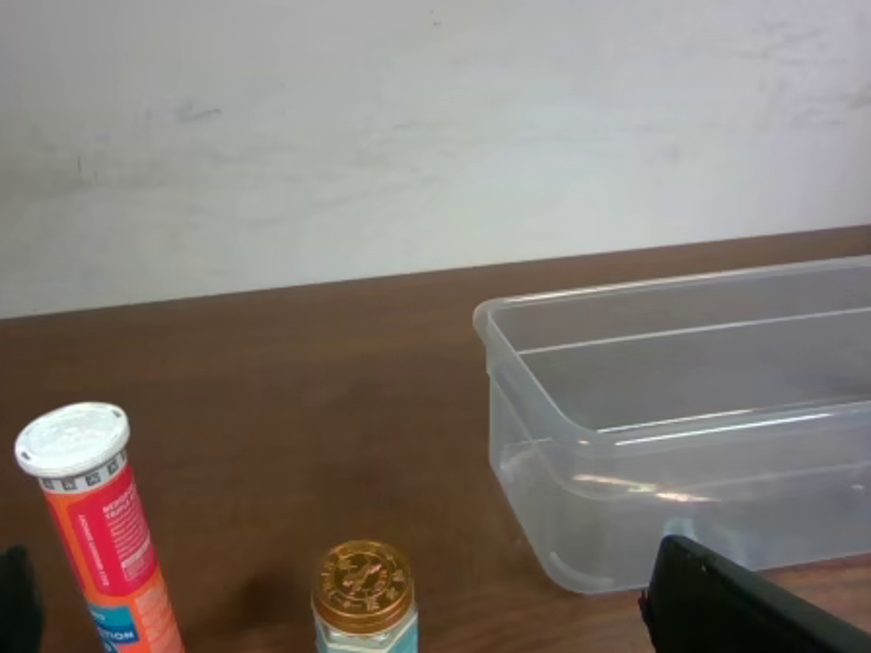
Does dragging the container @ (x=737, y=420) leftward take it away from the middle of the image? -> No.
Would the container @ (x=737, y=420) sit on the left once the photo is rotated through 180 degrees? -> Yes.
